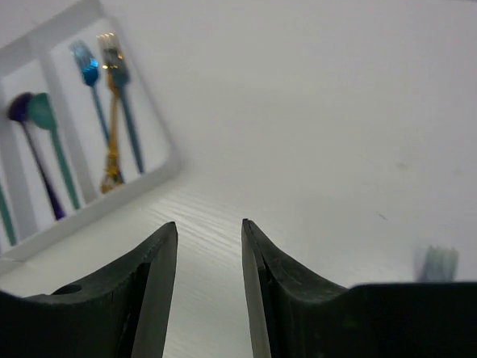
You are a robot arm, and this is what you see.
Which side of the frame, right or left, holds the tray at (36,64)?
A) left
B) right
A)
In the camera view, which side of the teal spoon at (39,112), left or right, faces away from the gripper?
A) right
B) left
B)
